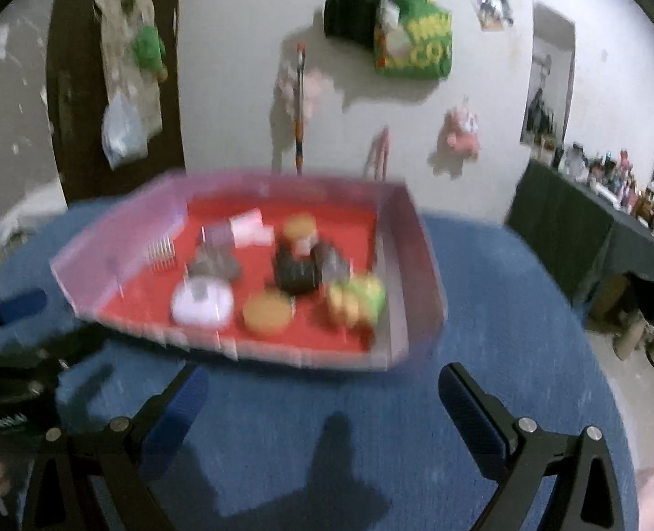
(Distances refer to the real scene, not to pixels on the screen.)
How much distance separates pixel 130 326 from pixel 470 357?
0.26 meters

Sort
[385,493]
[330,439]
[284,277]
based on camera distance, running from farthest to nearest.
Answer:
[284,277]
[330,439]
[385,493]

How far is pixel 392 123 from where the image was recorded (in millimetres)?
1157

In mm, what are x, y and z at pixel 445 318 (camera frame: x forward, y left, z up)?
(139, -63, -27)

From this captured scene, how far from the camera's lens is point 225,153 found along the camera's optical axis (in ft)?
4.37

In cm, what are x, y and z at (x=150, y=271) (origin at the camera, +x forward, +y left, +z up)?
(26.6, 19.5, -0.4)

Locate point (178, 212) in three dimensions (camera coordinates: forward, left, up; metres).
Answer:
(0.366, 0.218, 0.081)

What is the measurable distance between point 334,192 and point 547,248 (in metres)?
1.19

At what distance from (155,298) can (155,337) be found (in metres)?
0.09

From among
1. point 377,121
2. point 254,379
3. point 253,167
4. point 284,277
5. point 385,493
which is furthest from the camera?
point 253,167

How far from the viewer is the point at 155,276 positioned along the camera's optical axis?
0.857ft

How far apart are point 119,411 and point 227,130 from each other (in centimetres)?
141.8

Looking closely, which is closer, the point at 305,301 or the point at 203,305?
the point at 203,305

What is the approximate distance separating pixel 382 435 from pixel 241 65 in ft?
4.81

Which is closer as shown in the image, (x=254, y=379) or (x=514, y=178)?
(x=254, y=379)

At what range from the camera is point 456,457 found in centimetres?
12.9

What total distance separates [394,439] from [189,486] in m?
0.13

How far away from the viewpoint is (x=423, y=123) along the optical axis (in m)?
1.13

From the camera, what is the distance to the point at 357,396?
6.66 inches

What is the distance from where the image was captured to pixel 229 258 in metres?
0.26

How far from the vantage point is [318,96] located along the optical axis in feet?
3.51

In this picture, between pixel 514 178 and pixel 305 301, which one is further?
pixel 514 178

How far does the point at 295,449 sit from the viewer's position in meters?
0.14
